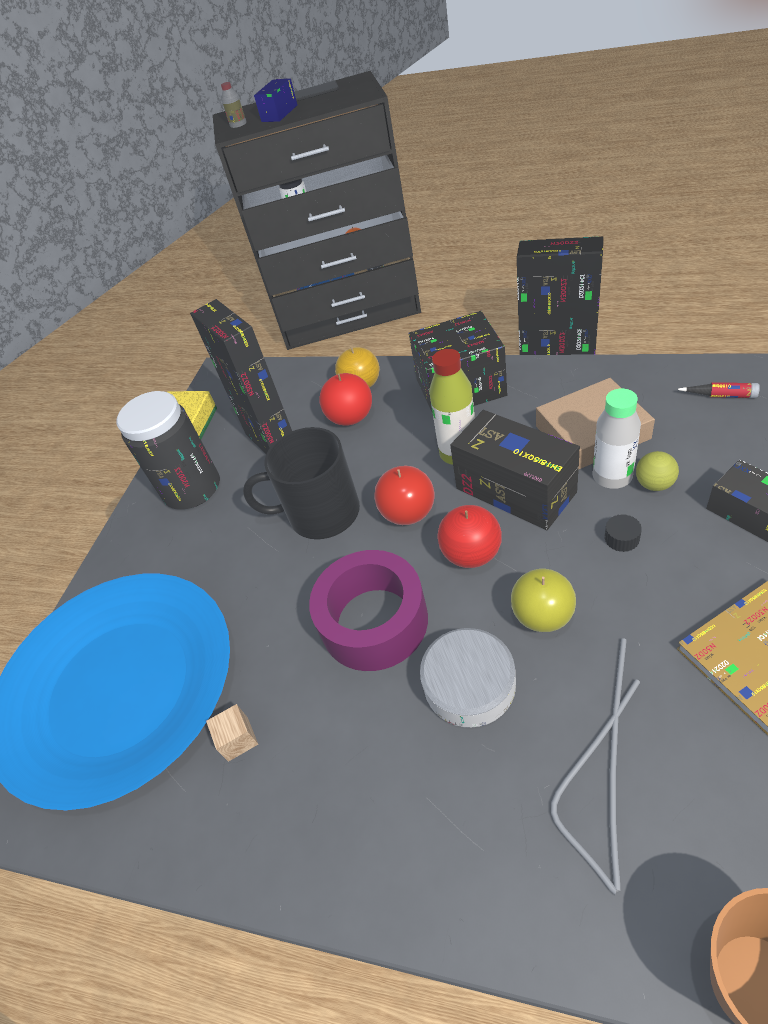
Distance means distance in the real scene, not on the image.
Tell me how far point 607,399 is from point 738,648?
263 millimetres

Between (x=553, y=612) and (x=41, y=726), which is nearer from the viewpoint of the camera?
(x=553, y=612)

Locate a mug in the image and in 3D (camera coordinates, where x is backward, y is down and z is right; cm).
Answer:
[316, 497], at (-71.4, -1.6, -7.3)

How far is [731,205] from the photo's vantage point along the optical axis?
271.5cm

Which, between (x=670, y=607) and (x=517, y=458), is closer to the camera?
(x=670, y=607)

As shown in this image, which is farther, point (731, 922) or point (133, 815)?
point (133, 815)

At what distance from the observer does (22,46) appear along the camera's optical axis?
258.2 centimetres

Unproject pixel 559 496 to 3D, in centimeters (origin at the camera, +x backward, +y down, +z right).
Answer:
(-70.3, -1.6, 18.5)

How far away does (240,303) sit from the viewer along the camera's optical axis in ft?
9.56

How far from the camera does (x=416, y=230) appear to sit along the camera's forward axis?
10.006ft

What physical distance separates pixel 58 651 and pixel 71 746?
0.12 meters

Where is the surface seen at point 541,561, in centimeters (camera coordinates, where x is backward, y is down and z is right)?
(-69.4, 5.2, 16.4)

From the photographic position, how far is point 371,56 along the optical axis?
418.5 cm

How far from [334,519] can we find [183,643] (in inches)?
8.21

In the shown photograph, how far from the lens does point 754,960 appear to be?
1.483 ft

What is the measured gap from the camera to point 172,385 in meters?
2.60

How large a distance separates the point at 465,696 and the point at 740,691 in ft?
0.76

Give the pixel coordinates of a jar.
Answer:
(168, 449)

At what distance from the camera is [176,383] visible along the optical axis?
260.8 centimetres
